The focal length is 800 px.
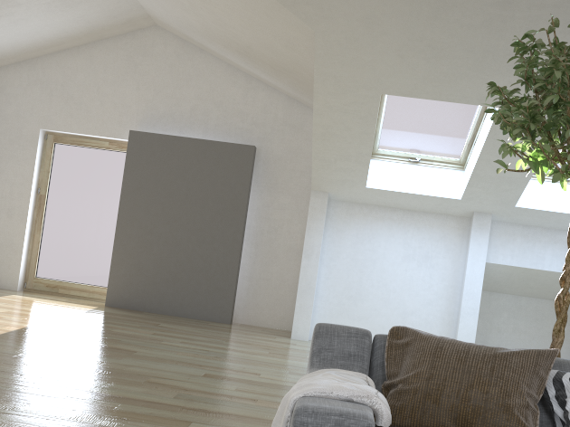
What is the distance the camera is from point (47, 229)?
35.1ft

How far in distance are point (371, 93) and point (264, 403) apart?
11.3ft

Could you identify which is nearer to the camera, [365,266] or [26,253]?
[365,266]

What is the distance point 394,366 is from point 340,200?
6757 mm

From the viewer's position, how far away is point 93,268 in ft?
34.8

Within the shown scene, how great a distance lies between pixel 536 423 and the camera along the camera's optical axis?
8.06ft

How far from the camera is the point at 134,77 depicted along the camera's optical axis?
10.5 metres

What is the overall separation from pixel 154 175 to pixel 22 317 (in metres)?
3.06

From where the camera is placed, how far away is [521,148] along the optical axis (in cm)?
308

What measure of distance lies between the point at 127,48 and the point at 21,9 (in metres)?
1.77

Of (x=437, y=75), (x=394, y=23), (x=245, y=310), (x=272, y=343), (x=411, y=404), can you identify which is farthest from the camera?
(x=245, y=310)

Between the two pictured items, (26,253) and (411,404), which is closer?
(411,404)

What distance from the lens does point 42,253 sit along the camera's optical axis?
420 inches

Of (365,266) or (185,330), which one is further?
(365,266)

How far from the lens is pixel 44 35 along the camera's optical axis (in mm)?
9966

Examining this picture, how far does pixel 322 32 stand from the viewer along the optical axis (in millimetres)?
6627

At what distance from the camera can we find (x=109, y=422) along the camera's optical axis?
3800mm

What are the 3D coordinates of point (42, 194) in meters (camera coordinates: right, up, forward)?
(-3.23, 0.26, 10.71)

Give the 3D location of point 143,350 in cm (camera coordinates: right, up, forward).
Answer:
(-115, -111, 647)

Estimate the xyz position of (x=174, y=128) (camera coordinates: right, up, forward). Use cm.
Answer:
(-144, 109, 1044)

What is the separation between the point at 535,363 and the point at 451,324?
22.2 feet

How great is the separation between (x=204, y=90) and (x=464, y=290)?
418 centimetres

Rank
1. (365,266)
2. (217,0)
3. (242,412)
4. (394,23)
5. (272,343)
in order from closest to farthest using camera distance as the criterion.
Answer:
1. (242,412)
2. (394,23)
3. (217,0)
4. (272,343)
5. (365,266)
